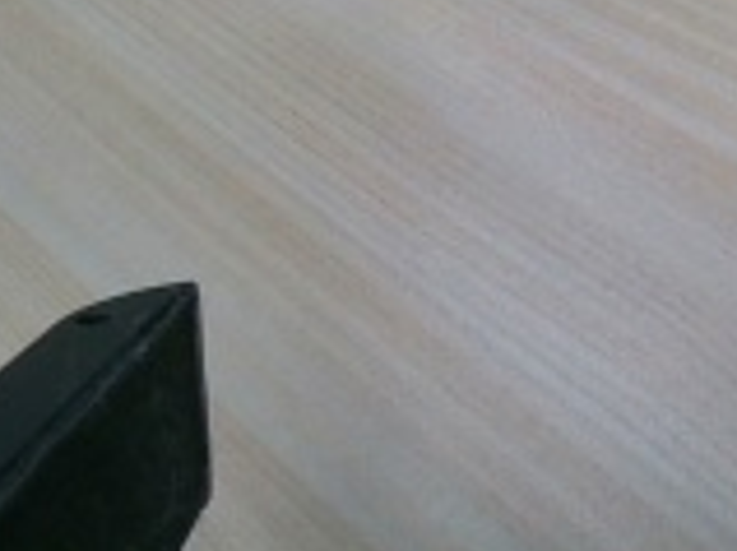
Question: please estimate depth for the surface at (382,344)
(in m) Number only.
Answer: 0.147

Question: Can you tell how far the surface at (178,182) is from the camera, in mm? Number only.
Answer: 168

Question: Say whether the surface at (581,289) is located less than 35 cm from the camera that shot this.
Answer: Yep.

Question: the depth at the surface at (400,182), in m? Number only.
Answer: 0.161

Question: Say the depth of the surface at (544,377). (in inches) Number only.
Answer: 5.5

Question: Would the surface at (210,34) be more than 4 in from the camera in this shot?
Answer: Yep.

